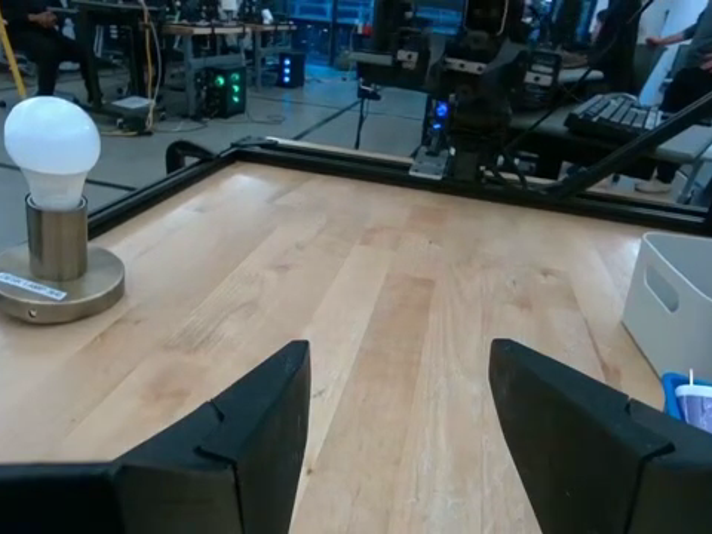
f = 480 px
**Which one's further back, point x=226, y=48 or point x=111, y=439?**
Point x=226, y=48

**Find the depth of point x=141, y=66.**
About 436.4 centimetres

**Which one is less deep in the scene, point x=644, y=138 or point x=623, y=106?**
Point x=644, y=138

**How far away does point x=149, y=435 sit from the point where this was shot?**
About 28.1 centimetres

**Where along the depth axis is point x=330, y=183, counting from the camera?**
About 73.4 centimetres

